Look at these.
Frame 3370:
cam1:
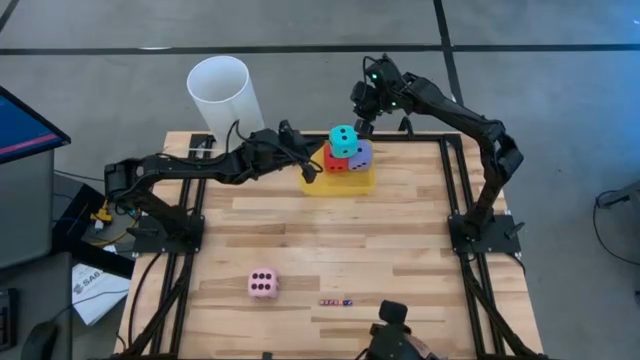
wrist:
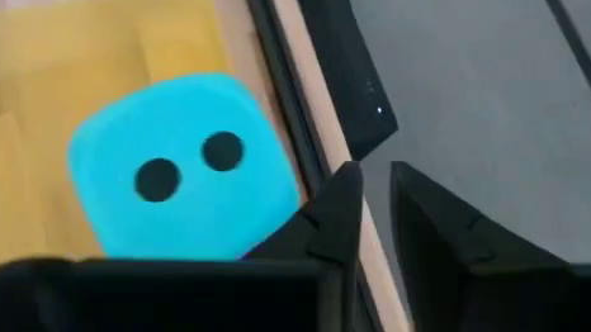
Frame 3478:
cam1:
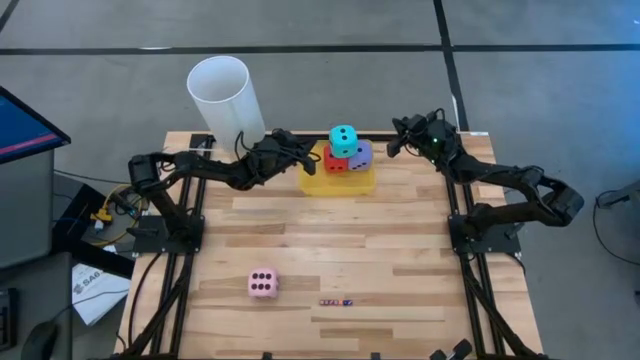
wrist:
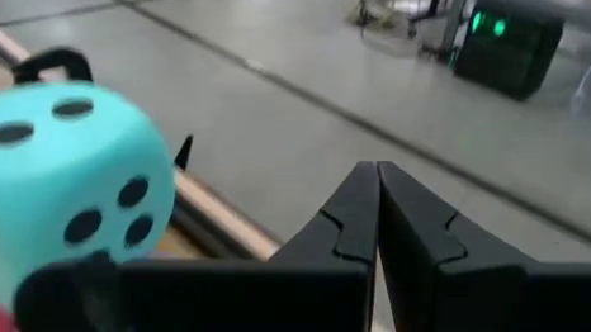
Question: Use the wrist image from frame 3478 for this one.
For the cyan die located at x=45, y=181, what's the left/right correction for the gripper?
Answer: Left: 125 millimeters.

